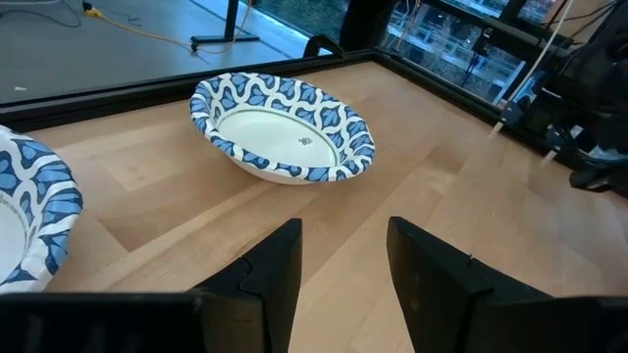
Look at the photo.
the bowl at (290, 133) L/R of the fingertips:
Left
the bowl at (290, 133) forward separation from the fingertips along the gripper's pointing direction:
0.25 meters
